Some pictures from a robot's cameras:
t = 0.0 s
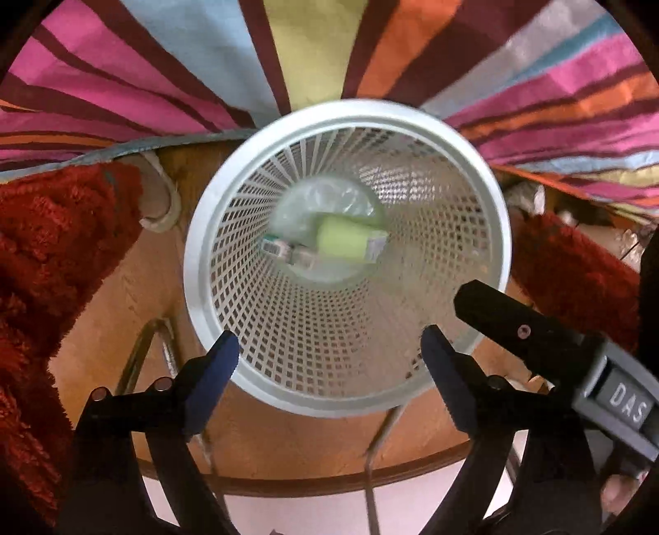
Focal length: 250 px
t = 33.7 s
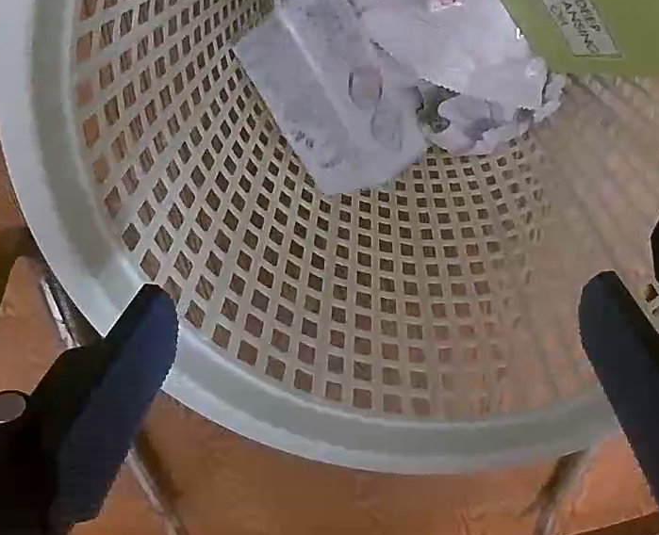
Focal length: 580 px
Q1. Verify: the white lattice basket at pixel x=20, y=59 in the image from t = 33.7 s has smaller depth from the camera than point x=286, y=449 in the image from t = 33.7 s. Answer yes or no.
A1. Yes

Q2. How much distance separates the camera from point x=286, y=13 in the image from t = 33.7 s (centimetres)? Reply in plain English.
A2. Point x=286, y=13 in the image from t = 33.7 s sits about 20.0 cm away.

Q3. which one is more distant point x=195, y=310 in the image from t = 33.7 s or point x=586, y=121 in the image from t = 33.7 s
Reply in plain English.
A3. Point x=586, y=121 in the image from t = 33.7 s is the farther one.

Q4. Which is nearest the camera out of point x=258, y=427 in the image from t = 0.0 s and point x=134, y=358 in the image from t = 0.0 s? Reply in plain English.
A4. That would be point x=134, y=358 in the image from t = 0.0 s.

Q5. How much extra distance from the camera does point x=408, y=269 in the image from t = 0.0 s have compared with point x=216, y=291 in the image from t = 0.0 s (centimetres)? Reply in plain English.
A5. About 14.2 cm.

